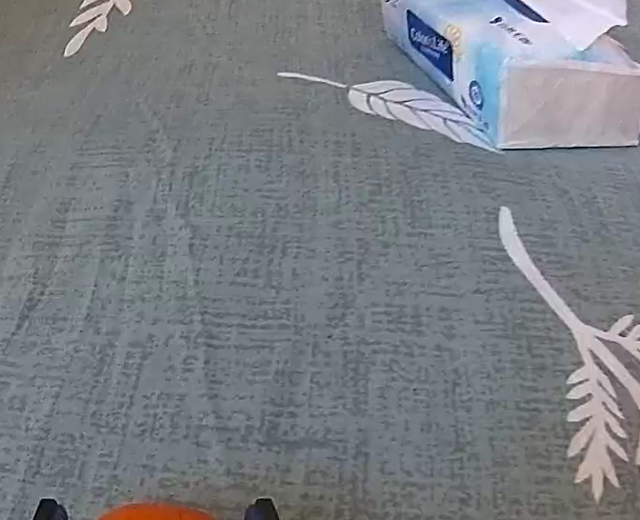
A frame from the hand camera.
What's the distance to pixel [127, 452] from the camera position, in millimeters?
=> Depth: 141 millimeters.
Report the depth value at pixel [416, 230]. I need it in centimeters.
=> About 20.5 centimeters.
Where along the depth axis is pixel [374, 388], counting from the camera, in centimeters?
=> 16.0 centimeters, roughly.
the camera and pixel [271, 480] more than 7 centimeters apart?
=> yes
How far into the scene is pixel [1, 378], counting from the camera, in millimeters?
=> It's roughly 153 millimeters from the lens.
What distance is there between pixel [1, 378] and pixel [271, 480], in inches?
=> The distance is about 3.4 inches.
